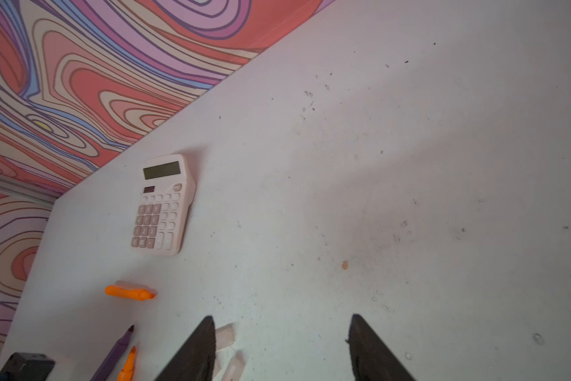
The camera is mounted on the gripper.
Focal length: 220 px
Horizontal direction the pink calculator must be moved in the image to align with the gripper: right.
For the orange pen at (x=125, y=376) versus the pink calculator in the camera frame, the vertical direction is down.
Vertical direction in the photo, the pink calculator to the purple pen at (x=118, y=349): down.
